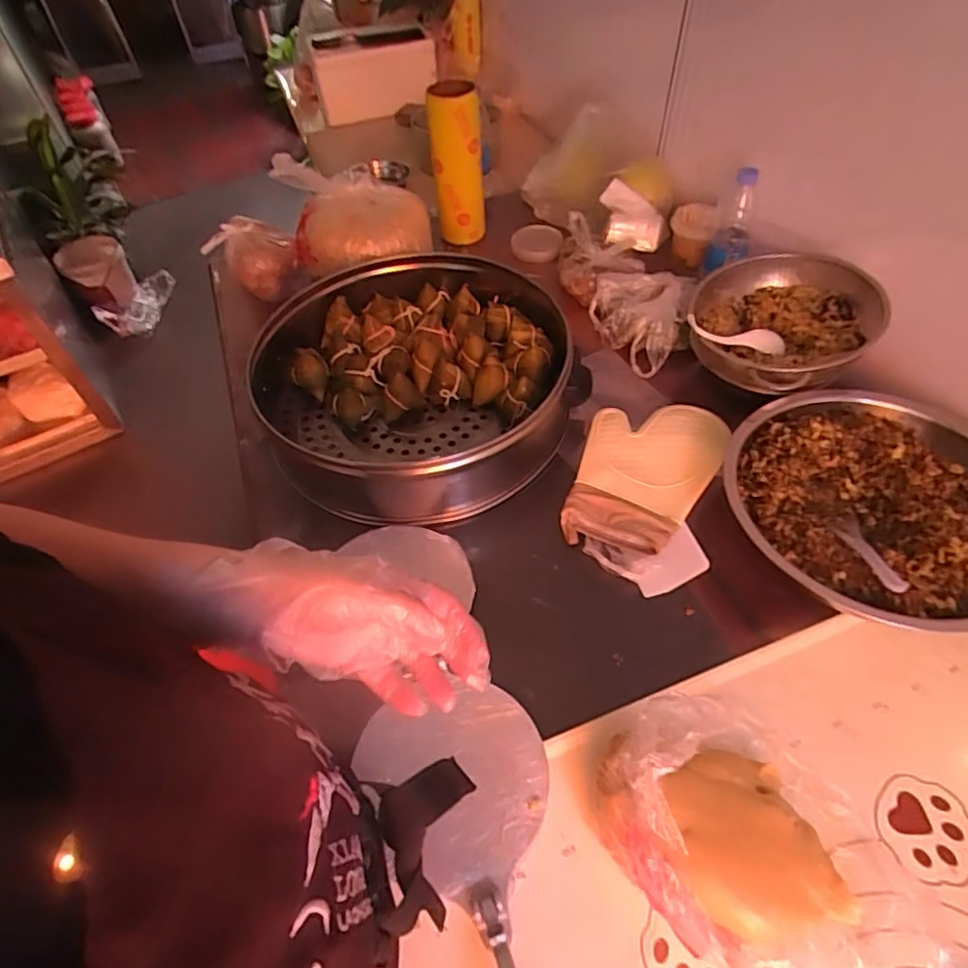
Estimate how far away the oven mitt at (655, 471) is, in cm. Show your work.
Edges: (568, 542), (726, 425)
Physical size ≈ 27.1 cm
Size in pixels = √((726 - 568)² + (542 - 425)²) = 197 px
Focal length ≈ 590 px
Depth = focal length · physical size / size in pixels = 590 · 27.1 / 197 = 81.2 cm
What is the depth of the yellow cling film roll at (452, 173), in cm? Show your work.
Edges: (450, 79), (464, 246)
Physical size ≈ 32.7 cm
Size in pixels = √((464 - 450)² + (246 - 79)²) = 168 px
Depth = focal length · physical size / size in pixels = 590 · 32.7 / 168 = 114.8 cm
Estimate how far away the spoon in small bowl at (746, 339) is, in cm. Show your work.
Edges: (689, 326), (785, 346)
Physical size ≈ 14.2 cm
Size in pixels = √((785 - 689)² + (346 - 326)²) = 98 px
Depth = focal length · physical size / size in pixels = 590 · 14.2 / 98 = 85.5 cm
